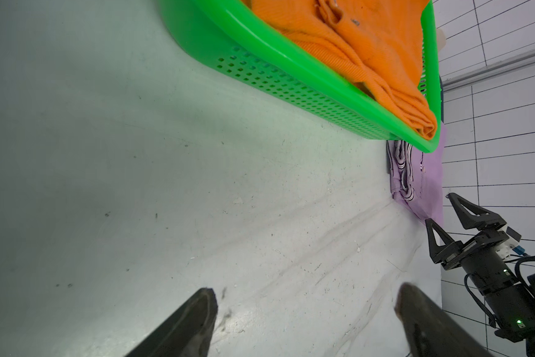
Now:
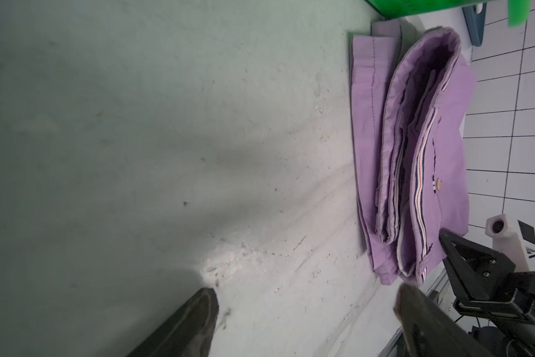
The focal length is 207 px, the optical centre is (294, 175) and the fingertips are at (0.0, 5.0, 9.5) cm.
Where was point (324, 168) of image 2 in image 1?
[331, 223]
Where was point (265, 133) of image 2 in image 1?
[293, 207]
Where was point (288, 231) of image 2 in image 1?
[312, 257]
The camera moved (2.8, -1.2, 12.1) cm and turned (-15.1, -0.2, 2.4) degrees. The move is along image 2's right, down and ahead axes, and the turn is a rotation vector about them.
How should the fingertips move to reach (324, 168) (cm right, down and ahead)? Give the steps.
Same point in image 1: (331, 223)
Lens distortion: small
With the camera's turn undone = (331, 223) rotated by (15.1, 0.2, -2.4) degrees = (332, 166)
Parallax in x = 332 - 324 = 8 px, too small to triangulate
Depth by eye ≈ 15.4 cm
Right of the camera = (x - centre x) * depth / focal length = (324 - 294) * 15.4 / 207 = 2.2 cm
Down from the camera = (y - centre y) * depth / focal length = (168 - 175) * 15.4 / 207 = -0.5 cm
From the fingertips = (right, down, depth) - fingertips = (2.2, -0.5, 15.4) - (0.0, 5.0, 9.5) = (2.2, -5.5, 5.9) cm
Between the fingers? no
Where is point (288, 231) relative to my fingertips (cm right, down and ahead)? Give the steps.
Same point in image 1: (312, 257)
Lens distortion: small, but non-square pixels can throw off triangulation
Depth by eye ≈ 13.6 cm
Right of the camera ≈ -0.4 cm
Down from the camera ≈ 3.4 cm
From the fingertips = (right, down, depth) - fingertips = (-0.4, 3.4, 13.6) - (0.0, 5.0, 9.5) = (-0.4, -1.6, 4.1) cm
Between the fingers? no
